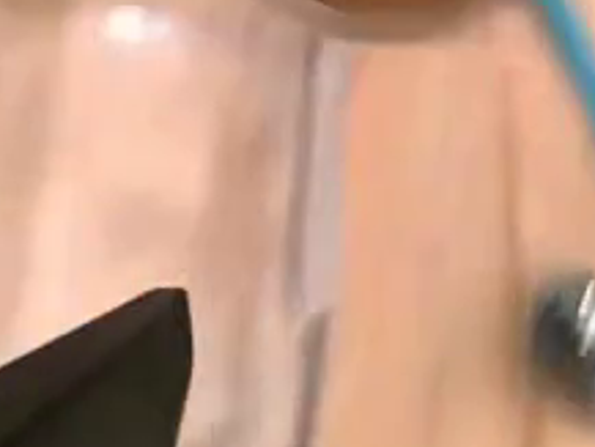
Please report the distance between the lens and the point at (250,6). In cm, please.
28.7
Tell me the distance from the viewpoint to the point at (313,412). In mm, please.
257
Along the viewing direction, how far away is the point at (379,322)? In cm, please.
26.4
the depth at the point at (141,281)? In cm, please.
26.3
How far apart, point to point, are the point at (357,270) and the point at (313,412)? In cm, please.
4.3
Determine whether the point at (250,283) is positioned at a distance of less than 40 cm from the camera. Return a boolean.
True
